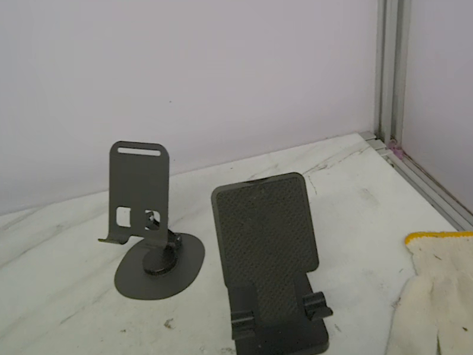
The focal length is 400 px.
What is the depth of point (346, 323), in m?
0.319
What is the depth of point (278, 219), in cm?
28.6
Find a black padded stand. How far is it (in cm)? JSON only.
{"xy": [261, 211], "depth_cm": 28.5}
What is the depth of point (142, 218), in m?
0.345
